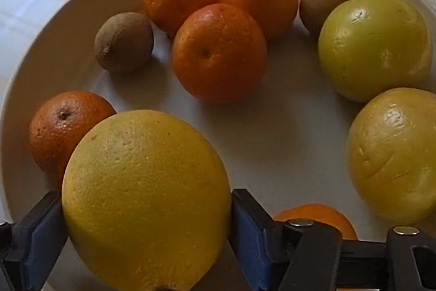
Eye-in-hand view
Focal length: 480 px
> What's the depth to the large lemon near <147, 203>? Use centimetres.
The large lemon near <147, 203> sits about 11.5 centimetres away.
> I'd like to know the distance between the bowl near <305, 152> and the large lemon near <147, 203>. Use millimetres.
Best guess: 98 millimetres.
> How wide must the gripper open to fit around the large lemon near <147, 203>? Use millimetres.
It's about 47 millimetres across.
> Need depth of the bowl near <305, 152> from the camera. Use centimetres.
18.9 centimetres from the camera.
